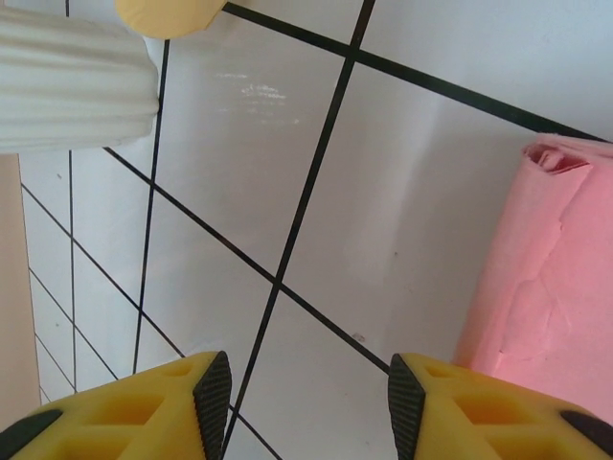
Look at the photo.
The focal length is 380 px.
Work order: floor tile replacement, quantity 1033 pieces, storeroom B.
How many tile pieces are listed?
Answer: The work order lists 1033 pieces.
Does aligning the hand with the ribbed vase at pixel 72,86 involve moving right? Answer yes or no.
Answer: No.
How should the TCP move vertically in its camera image, up or down, to point straight at the ribbed vase at pixel 72,86?
Answer: up
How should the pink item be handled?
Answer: Grip it gently by its folded edge so it doesn't crumple or tear.
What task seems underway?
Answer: The open gripper seems to be moving over a tiled surface to pick something up, though the exact target isn't clear.
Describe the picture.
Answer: A yellow and black gripper is open over white tiles with dark lines, with a folded pink item on the right and a white ribbed object at the upper left.
